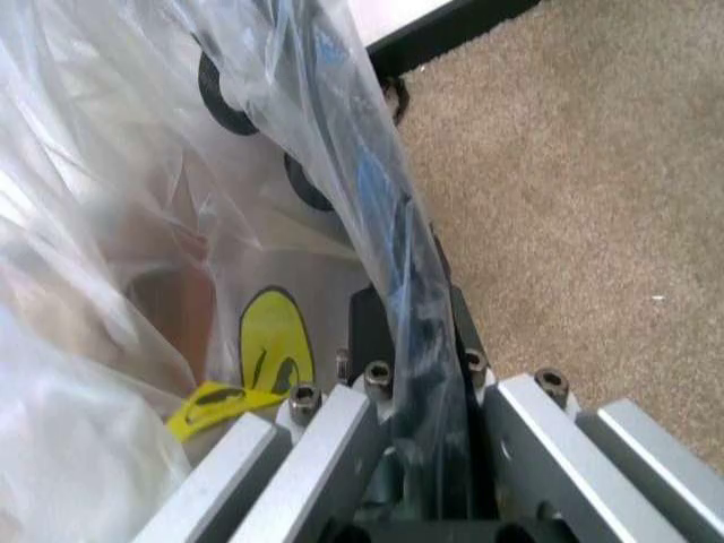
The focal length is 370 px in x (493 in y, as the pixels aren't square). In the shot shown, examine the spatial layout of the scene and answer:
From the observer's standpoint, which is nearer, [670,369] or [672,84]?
[670,369]

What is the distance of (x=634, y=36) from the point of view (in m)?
0.394

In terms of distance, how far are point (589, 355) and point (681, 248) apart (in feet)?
0.362

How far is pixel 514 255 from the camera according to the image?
38.2 centimetres

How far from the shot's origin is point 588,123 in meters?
0.389

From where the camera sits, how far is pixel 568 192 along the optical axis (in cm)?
37.9

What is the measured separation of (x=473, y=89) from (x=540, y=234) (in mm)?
164

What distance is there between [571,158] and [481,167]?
0.092 metres

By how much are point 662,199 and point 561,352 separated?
0.147m

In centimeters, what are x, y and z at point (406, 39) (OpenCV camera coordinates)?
(6.0, -22.4, 46.2)

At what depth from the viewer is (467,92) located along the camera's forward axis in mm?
453

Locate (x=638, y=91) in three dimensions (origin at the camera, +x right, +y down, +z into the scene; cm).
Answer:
(29.2, -14.4, 37.9)

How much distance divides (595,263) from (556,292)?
42 millimetres

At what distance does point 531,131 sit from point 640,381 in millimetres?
219

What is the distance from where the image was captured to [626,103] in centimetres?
38.0

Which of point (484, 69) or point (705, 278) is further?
point (484, 69)

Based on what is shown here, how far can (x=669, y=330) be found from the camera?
31.7cm

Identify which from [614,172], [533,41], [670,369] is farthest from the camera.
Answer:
[533,41]

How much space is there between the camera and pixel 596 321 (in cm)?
33.9

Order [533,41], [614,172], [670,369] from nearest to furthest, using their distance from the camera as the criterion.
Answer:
[670,369] → [614,172] → [533,41]

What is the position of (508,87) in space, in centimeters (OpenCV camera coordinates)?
(17.8, -16.7, 43.4)

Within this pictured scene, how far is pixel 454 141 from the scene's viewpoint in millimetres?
442

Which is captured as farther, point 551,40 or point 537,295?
point 551,40
